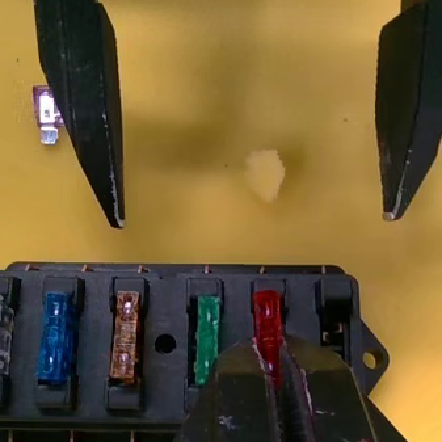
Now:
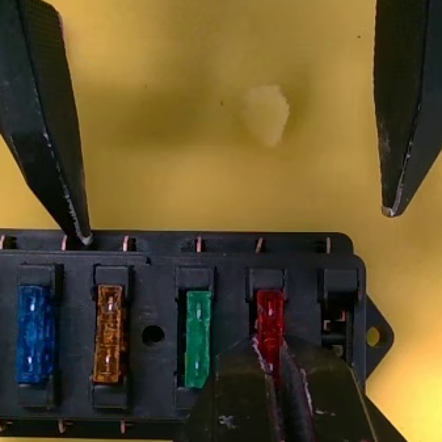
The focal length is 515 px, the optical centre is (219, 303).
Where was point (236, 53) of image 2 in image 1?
[240, 126]
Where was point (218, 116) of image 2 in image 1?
[224, 175]
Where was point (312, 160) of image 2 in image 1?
[306, 214]
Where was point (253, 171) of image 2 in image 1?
[254, 221]
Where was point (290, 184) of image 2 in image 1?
[287, 233]
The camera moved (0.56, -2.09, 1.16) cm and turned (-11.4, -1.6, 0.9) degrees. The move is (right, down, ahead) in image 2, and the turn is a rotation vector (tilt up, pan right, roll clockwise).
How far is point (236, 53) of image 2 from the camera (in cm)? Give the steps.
Same point in image 1: (240, 126)
Lens distortion: small
Corrected for the turn = (240, 126) rotated by (11.4, 1.6, -0.9) degrees = (253, 0)
Parallax in y = 0 − 53 = -53 px
Pixels from centre = 0 − 303 = -303 px
Depth = (focal length × move down − pixels from centre × move ahead) / parallax = (515 × (-2.09) − (-303) × 1.16) / (-53) = (-1076.35 − (-351.48)) / (-53) = -724.87 / (-53) = 13.7 cm
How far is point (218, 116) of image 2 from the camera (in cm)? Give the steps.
Same point in image 1: (224, 175)
Lens distortion: small
Corrected for the turn = (224, 175) rotated by (11.4, 1.6, -0.9) degrees = (236, 59)
Parallax in y = 59 − 116 = -57 px
Pixels from centre = 59 − 303 = -244 px
Depth = (focal length × move down − pixels from centre × move ahead) / parallax = (515 × (-2.09) − (-244) × 1.16) / (-57) = (-1076.35 − (-283.04)) / (-57) = -793.31 / (-57) = 13.9 cm
